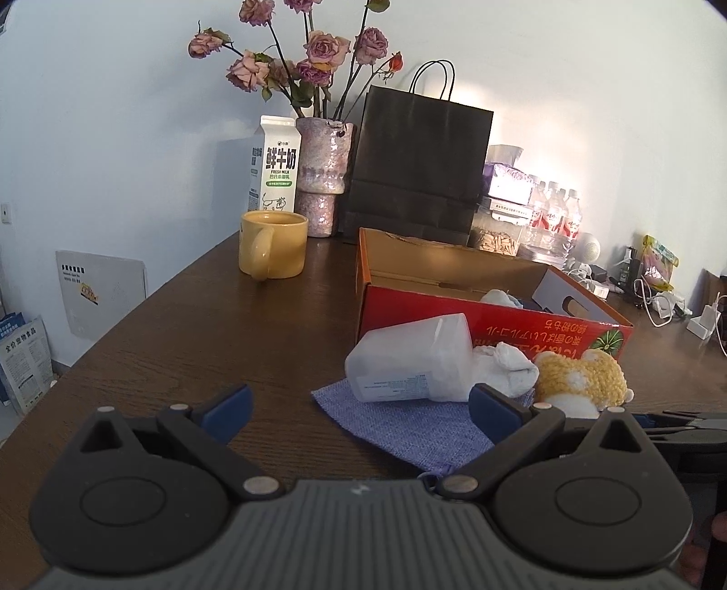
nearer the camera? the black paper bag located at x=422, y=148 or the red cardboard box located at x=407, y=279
Should be the red cardboard box.
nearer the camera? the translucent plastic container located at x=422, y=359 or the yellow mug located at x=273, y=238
Should be the translucent plastic container.
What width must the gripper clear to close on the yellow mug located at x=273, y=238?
Best guess: 9.1 cm.
